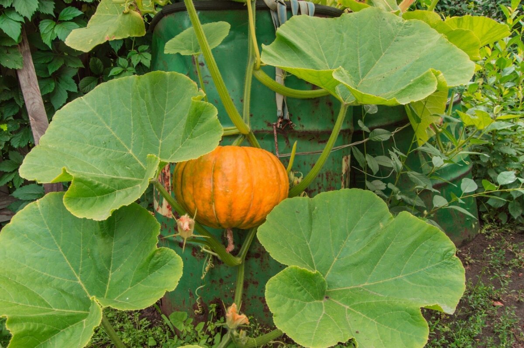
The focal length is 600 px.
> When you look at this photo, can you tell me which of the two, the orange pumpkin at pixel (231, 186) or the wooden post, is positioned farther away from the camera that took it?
wooden post
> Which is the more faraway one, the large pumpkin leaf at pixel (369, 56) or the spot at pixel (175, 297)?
spot at pixel (175, 297)
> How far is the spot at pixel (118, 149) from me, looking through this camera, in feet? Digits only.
4.6
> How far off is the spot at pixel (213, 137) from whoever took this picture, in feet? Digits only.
4.3
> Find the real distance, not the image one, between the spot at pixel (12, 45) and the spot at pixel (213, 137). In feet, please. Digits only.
3.1
